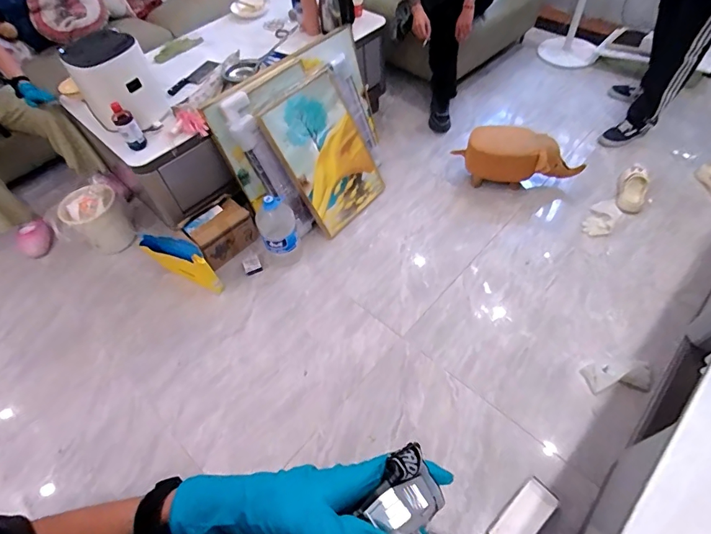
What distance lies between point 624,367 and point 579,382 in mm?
160

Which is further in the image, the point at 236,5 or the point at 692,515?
the point at 236,5

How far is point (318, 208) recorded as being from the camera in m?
1.835

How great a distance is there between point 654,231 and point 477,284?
0.820 m

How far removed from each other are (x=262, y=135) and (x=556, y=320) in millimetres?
1345

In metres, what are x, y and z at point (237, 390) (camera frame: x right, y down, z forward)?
(-0.436, 0.454, 1.550)

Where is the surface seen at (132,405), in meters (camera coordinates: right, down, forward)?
(-0.827, 0.514, 1.560)

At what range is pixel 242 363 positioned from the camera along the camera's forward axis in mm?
1539

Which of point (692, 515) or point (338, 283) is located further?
point (338, 283)

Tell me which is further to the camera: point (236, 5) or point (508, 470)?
point (236, 5)

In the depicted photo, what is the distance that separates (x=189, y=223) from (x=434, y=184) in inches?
45.29

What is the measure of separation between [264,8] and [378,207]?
1268 mm

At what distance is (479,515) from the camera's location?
1.242m

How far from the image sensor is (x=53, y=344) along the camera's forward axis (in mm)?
1697

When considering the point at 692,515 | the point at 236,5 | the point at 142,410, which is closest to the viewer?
the point at 692,515

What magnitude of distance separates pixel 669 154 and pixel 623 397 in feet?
5.236

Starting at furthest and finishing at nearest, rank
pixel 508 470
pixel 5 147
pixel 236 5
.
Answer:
1. pixel 236 5
2. pixel 5 147
3. pixel 508 470

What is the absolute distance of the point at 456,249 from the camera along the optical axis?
1836 mm

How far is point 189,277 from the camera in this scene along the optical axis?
172.2 cm

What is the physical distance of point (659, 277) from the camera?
1.656 meters

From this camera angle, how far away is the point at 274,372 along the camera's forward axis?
1524 millimetres

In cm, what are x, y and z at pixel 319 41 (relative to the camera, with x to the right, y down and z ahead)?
(-16.0, -100.8, 188.5)

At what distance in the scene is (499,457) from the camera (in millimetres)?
1335
